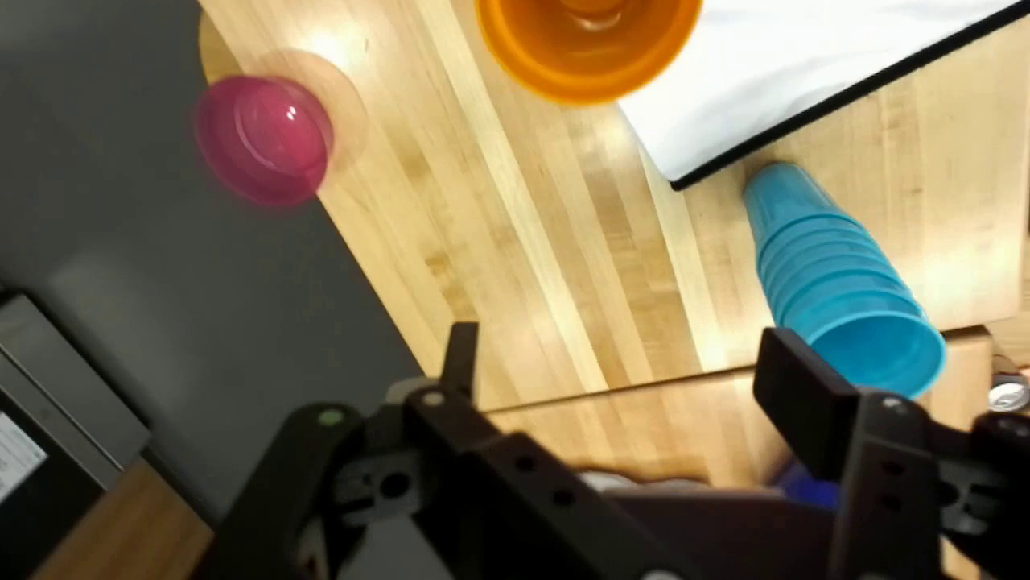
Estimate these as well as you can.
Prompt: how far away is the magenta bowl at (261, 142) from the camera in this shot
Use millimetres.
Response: 543 millimetres.

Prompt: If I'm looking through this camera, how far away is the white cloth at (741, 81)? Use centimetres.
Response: 46.2 centimetres.

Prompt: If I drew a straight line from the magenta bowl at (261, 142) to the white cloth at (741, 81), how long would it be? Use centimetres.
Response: 41.9 centimetres.

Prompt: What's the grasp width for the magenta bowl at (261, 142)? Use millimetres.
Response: 114 millimetres.

